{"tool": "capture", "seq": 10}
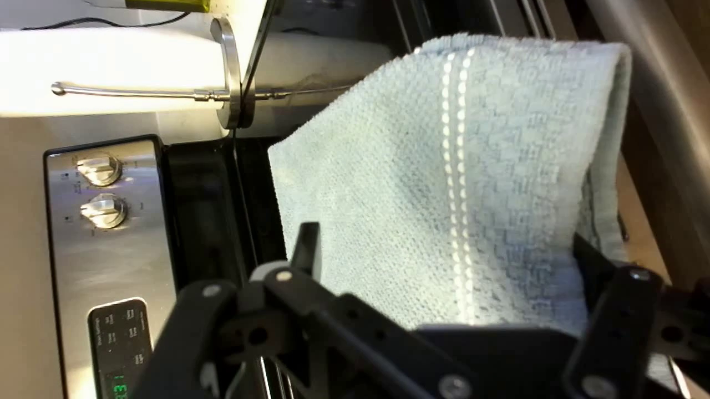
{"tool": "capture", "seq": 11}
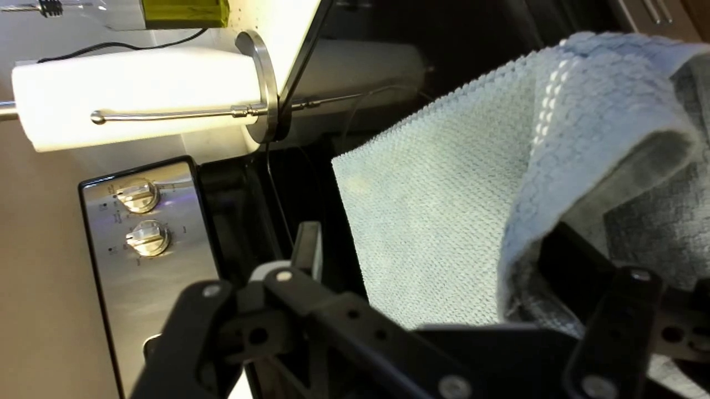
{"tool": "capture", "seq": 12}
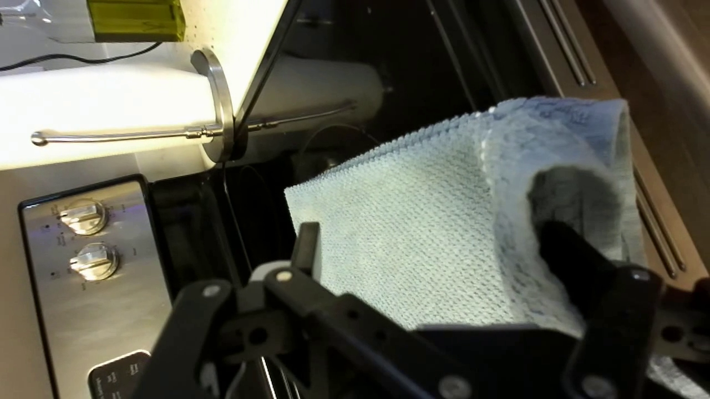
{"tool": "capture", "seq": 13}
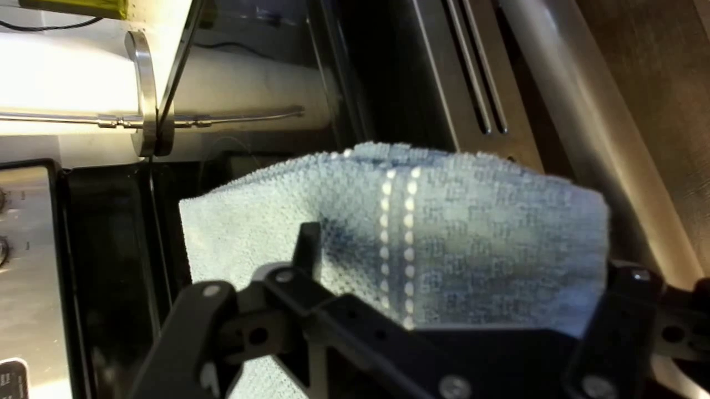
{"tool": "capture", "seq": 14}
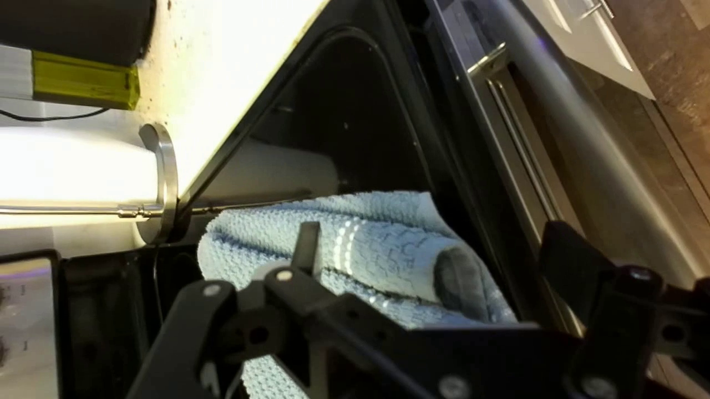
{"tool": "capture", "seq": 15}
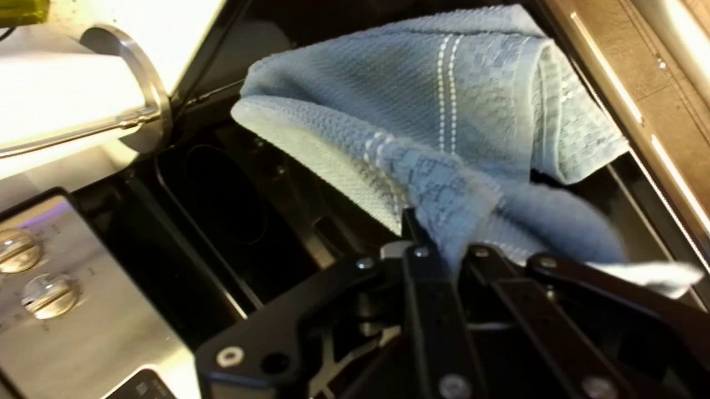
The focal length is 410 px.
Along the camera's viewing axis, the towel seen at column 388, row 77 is 30 centimetres out.
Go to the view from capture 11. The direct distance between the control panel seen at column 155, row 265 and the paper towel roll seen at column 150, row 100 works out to 23 centimetres.
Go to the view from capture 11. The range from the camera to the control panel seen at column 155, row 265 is 58 centimetres.
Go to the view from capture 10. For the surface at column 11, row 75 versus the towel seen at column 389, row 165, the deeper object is the surface at column 11, row 75.
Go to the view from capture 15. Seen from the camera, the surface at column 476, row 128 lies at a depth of 29 centimetres.
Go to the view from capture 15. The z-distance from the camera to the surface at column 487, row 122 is 28 centimetres.
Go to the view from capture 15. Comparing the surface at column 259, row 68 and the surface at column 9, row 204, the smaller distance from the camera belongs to the surface at column 259, row 68.
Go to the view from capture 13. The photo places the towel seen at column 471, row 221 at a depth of 13 centimetres.
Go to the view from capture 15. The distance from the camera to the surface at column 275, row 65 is 35 centimetres.
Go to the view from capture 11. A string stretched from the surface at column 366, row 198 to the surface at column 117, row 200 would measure 42 centimetres.
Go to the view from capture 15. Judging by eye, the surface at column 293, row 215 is 50 centimetres from the camera.
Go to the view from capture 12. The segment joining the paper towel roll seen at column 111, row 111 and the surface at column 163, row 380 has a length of 53 centimetres.
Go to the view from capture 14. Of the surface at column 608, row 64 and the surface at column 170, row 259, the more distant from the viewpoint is the surface at column 608, row 64.
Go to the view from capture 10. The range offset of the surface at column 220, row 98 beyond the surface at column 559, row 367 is 50 centimetres.
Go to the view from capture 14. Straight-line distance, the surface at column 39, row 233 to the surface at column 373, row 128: 62 centimetres.
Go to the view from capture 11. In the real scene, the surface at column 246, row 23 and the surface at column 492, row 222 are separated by 53 centimetres, point to point.
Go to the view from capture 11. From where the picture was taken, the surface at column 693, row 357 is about 11 centimetres away.
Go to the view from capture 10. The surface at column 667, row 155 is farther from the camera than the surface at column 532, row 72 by 3 centimetres.
